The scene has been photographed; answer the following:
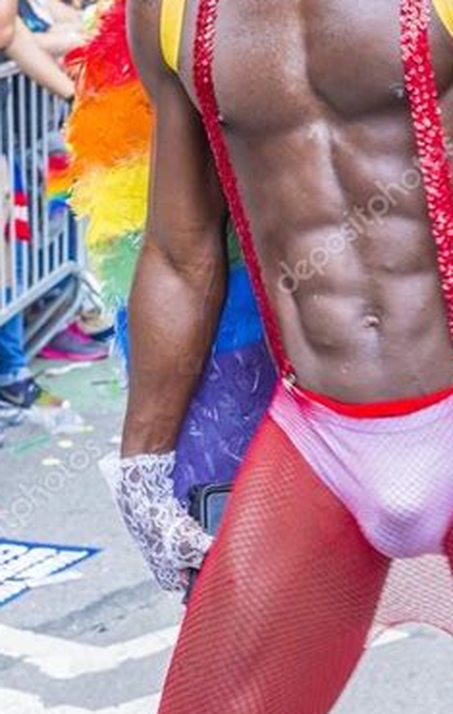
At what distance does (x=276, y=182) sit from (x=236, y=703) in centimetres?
71

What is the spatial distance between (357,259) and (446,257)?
5.1 inches

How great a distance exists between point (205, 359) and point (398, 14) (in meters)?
0.70

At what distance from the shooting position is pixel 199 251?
2841mm

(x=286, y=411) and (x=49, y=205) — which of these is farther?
(x=49, y=205)

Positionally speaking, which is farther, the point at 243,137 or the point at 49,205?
the point at 49,205

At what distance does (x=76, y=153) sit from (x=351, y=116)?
2.56 feet

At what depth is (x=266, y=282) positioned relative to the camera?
2693 mm

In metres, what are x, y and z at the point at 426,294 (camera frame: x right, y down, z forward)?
(0.27, -0.08, 2.52)

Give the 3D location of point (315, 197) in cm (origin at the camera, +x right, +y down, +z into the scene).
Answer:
(12, -22, 255)

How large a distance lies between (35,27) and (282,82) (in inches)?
220

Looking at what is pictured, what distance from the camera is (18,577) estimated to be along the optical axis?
557 centimetres

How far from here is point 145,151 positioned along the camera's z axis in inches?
124

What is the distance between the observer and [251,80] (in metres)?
2.56

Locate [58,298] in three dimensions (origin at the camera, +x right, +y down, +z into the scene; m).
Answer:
(-0.76, -0.27, 8.55)

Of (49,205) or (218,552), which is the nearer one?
(218,552)

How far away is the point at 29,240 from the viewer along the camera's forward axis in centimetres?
773

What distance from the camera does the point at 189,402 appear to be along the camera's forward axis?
2.92m

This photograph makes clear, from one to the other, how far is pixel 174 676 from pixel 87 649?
2.45 meters

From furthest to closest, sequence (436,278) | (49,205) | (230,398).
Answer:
1. (49,205)
2. (230,398)
3. (436,278)

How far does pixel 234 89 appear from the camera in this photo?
101 inches

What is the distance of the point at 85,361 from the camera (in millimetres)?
8352

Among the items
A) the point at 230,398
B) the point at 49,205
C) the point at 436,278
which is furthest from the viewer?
the point at 49,205
